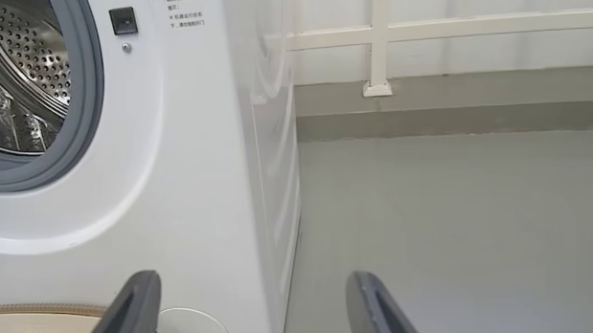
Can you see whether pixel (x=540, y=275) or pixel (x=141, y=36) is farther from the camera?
Pixel (x=540, y=275)
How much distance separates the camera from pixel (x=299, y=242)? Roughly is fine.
85 centimeters
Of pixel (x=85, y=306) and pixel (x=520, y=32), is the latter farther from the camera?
Yep
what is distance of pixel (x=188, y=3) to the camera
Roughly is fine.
37 centimeters
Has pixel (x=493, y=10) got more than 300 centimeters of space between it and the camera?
Nope
